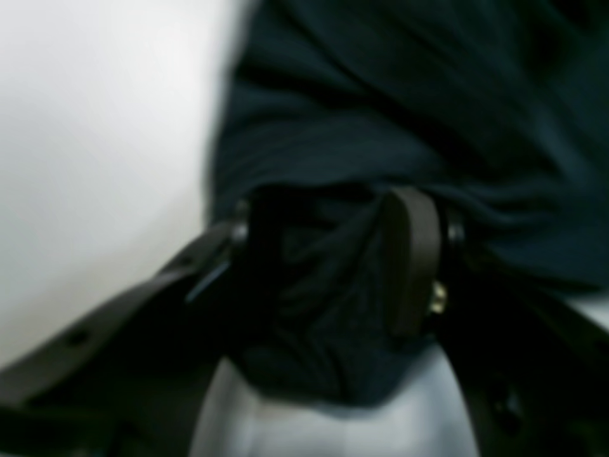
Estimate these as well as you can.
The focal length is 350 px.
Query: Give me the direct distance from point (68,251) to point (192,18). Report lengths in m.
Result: 0.080 metres
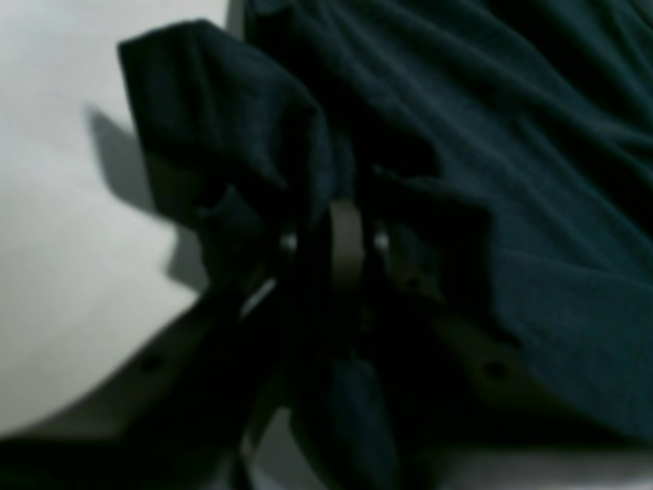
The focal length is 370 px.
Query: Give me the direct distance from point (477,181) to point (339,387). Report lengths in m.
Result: 0.104 metres
